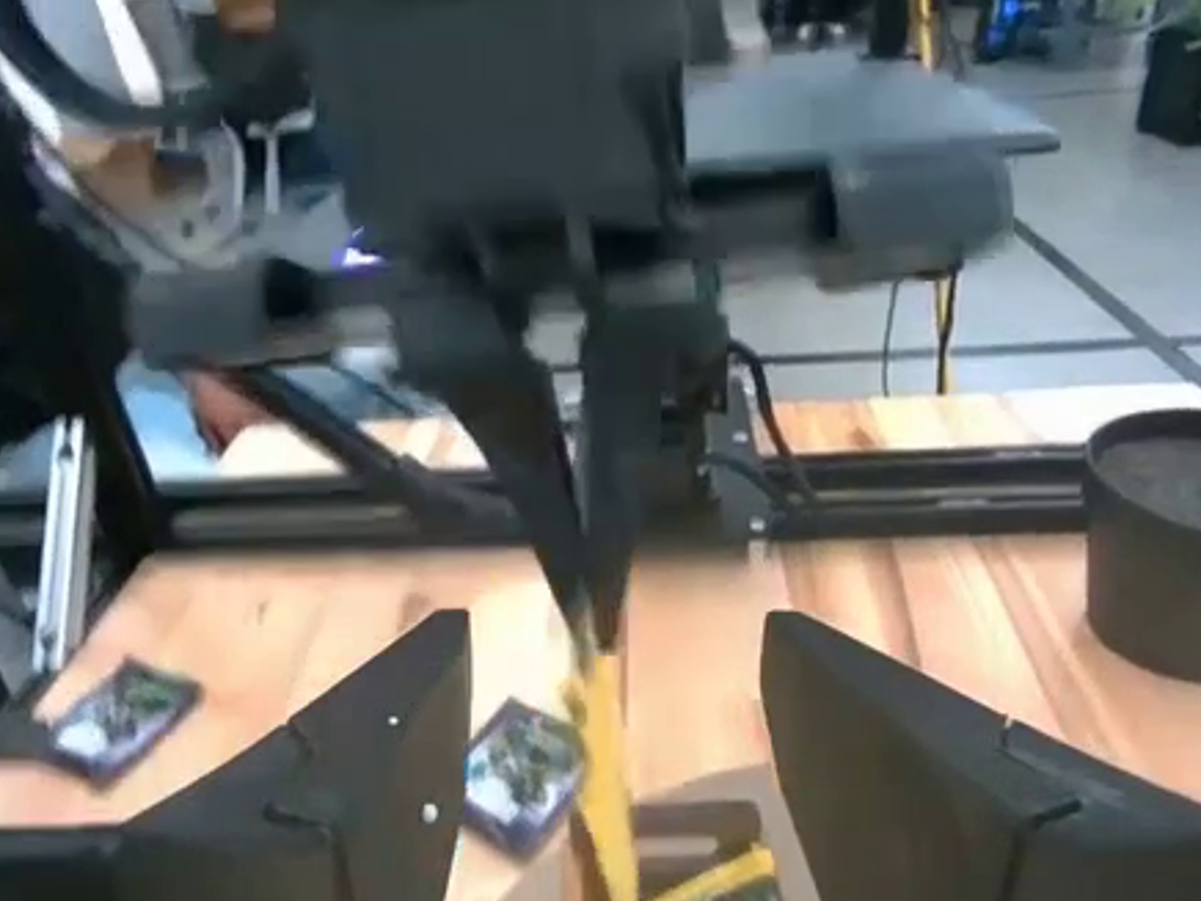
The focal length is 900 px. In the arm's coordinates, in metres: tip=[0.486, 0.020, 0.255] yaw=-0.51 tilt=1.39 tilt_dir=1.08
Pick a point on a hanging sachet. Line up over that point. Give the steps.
Hanging sachet: at (593, 767)
Where the gripper would land: below the picture
Error right in the picture ≈ -0.006 m
Error up in the picture ≈ 0.040 m
Picture right, in the arm's axes = (cos(yaw), sin(yaw)) = (cos(-0.51), sin(-0.51)) = (0.873, -0.488)
Picture up, in the arm's axes = (-sin(yaw), cos(yaw)) = (0.488, 0.873)
Move = error right × picture right + error up × picture up = -0.006 × (0.873, -0.488) + 0.040 × (0.488, 0.873) = (0.014, 0.038) m
Goal = tip + move = (0.486, 0.020) + (0.014, 0.038) = (0.500, 0.058) m
Distance to move = √(0.014² + 0.038²) = 0.040 m
Lined up before moving (within 0.02 m)? 0.040 ≥ 0.02, so no
